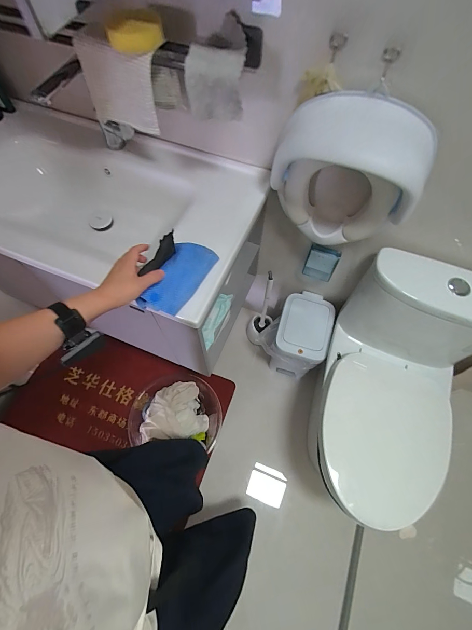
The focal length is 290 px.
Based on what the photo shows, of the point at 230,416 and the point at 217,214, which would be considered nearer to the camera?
the point at 217,214

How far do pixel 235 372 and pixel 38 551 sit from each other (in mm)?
1111

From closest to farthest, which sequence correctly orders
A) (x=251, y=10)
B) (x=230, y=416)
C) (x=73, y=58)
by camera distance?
(x=251, y=10), (x=73, y=58), (x=230, y=416)

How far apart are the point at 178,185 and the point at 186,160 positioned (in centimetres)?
6.8

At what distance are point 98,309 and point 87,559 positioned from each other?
1.059 feet

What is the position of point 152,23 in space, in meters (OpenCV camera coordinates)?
(-0.145, -0.508, 0.503)

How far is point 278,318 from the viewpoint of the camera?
106.8cm

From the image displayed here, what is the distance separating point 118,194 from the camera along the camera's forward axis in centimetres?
81.7

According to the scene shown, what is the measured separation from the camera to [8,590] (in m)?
0.18

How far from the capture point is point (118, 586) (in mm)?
253

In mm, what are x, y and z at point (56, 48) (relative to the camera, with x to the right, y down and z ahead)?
(-357, -529, 574)

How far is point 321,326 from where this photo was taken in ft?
3.40

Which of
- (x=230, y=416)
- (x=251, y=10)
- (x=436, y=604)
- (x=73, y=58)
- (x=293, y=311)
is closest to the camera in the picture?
(x=251, y=10)

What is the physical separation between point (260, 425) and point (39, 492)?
3.693 feet

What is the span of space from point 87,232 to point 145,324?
0.32 m

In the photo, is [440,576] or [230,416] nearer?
[230,416]

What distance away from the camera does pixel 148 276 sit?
516 millimetres

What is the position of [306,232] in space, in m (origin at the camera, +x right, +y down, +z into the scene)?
(0.197, -0.230, 0.804)

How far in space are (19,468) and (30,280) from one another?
766 mm

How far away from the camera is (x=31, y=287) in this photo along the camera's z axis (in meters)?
0.89

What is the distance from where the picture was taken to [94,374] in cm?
123.9

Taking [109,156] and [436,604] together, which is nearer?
[109,156]

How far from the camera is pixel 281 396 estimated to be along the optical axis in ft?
4.20
